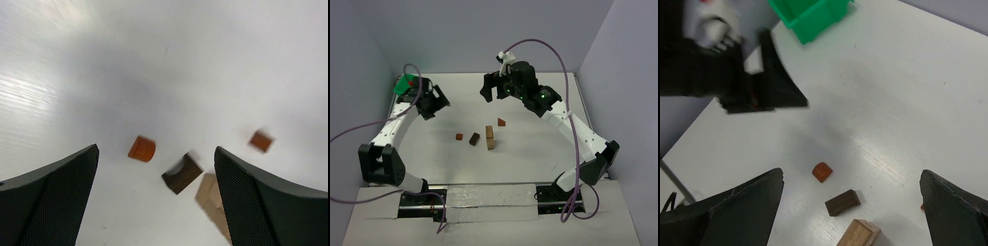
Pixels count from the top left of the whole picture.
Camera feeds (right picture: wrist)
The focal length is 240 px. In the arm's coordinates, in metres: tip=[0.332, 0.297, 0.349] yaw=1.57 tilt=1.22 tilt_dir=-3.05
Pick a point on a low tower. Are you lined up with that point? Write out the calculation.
Low tower: at (856, 242)
Going straight down, the gripper lands at: (899, 210)
Offset right in the picture ≈ -0.050 m
Offset up in the picture ≈ -0.051 m
Picture right, in the arm's axes = (cos(yaw), sin(yaw)) = (cos(1.57), sin(1.57)) = (0.001, 1.000)
Picture up, in the arm's axes = (-sin(yaw), cos(yaw)) = (-1.000, 0.001)
Move = offset right × picture right + offset up × picture up = -0.050 × (0.001, 1.000) + (-0.051) × (-1.000, 0.001) = (0.051, -0.050) m
New position = tip + move = (0.332, 0.297) + (0.051, -0.050) = (0.383, 0.247) m
Distance to move = √(0.051² + (-0.050)²) = 0.071 m
Lined up (within 0.02 m)? 0.071 ≥ 0.02, so no
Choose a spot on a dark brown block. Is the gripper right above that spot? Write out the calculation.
Dark brown block: at (842, 202)
Going straight down, the gripper lands at: (899, 210)
Offset right in the picture ≈ -0.104 m
Offset up in the picture ≈ 0.014 m
Picture right, in the arm's axes = (cos(yaw), sin(yaw)) = (cos(1.57), sin(1.57)) = (0.001, 1.000)
Picture up, in the arm's axes = (-sin(yaw), cos(yaw)) = (-1.000, 0.001)
Move = offset right × picture right + offset up × picture up = -0.104 × (0.001, 1.000) + 0.014 × (-1.000, 0.001) = (-0.014, -0.104) m
New position = tip + move = (0.332, 0.297) + (-0.014, -0.104) = (0.318, 0.193) m
Distance to move = √((-0.014)² + (-0.104)²) = 0.105 m
Lined up (within 0.02 m)? 0.105 ≥ 0.02, so no
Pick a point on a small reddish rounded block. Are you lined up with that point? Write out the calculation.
Small reddish rounded block: at (821, 171)
Going straight down, the gripper lands at: (899, 210)
Offset right in the picture ≈ -0.157 m
Offset up in the picture ≈ 0.080 m
Picture right, in the arm's axes = (cos(yaw), sin(yaw)) = (cos(1.57), sin(1.57)) = (0.001, 1.000)
Picture up, in the arm's axes = (-sin(yaw), cos(yaw)) = (-1.000, 0.001)
Move = offset right × picture right + offset up × picture up = -0.157 × (0.001, 1.000) + 0.080 × (-1.000, 0.001) = (-0.080, -0.157) m
New position = tip + move = (0.332, 0.297) + (-0.080, -0.157) = (0.252, 0.140) m
Distance to move = √((-0.080)² + (-0.157)²) = 0.176 m
Lined up (within 0.02 m)? 0.176 ≥ 0.02, so no
